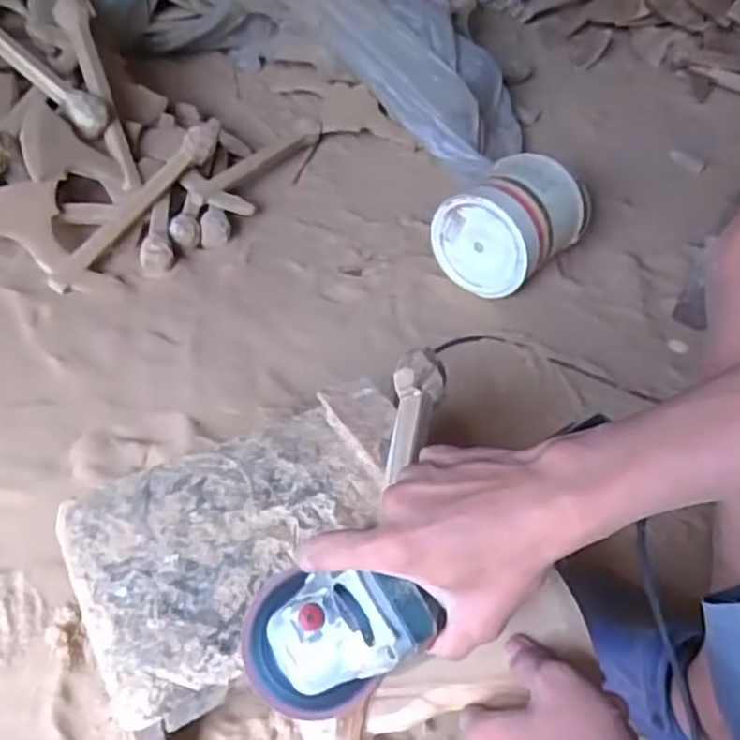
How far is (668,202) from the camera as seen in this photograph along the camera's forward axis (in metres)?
1.434

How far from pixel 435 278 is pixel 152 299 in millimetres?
453

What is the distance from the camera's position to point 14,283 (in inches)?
41.34

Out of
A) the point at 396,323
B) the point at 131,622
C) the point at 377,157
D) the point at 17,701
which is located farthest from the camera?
the point at 377,157

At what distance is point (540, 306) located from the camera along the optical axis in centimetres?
115.7

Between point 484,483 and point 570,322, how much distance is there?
0.811 meters

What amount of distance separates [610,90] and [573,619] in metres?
1.595

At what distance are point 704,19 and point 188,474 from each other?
5.851 feet

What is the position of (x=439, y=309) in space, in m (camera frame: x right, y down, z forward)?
(0.110, -0.095, 1.120)

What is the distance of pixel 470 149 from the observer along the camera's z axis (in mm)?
1343

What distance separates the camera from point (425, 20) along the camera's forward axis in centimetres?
136.4

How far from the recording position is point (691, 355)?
3.687 ft

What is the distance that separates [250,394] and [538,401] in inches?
15.87

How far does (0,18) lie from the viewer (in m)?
1.120

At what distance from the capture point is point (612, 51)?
1.841 m

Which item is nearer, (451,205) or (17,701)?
(17,701)

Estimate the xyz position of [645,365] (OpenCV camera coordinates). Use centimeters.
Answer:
(42.4, -0.6, 108.9)

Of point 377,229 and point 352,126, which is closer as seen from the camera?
point 377,229

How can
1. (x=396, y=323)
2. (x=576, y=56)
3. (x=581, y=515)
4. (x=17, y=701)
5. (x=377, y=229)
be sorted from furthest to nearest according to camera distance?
(x=576, y=56) → (x=377, y=229) → (x=396, y=323) → (x=17, y=701) → (x=581, y=515)

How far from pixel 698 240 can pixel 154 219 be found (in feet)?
3.235

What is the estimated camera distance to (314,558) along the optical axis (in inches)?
15.52

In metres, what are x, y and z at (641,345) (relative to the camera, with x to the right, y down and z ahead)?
(0.433, -0.040, 1.131)

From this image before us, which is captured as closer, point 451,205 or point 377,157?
point 451,205
